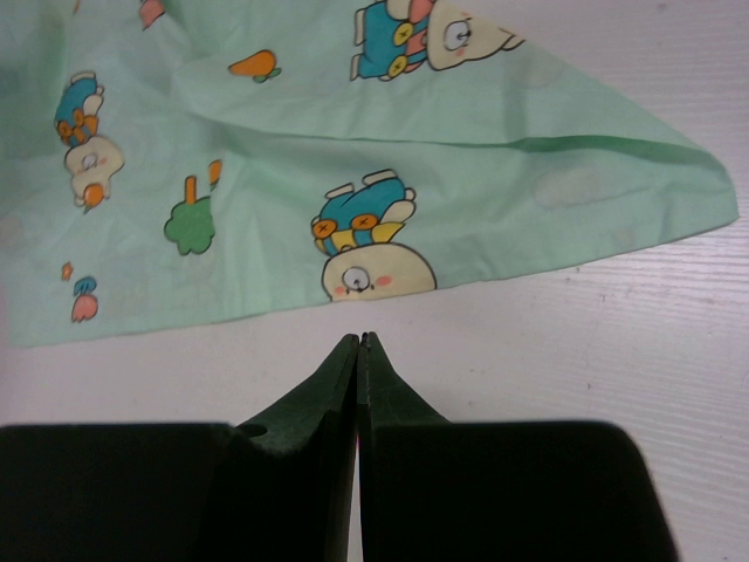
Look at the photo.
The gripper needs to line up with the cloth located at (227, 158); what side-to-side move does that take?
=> It's 10.2 cm to the left.
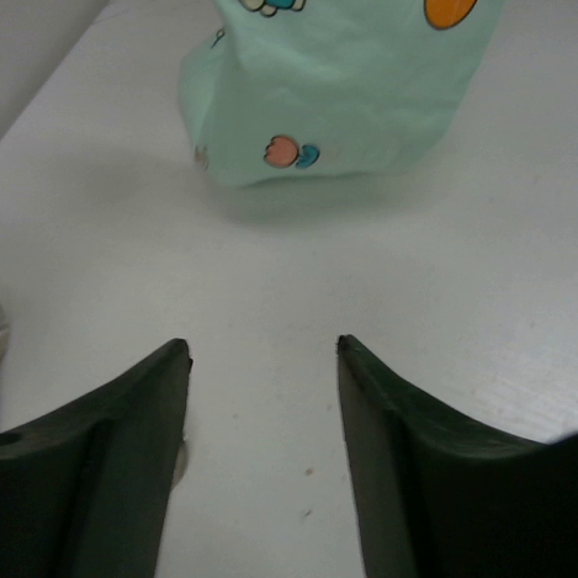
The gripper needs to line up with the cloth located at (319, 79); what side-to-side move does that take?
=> It's 3.0 cm to the right.
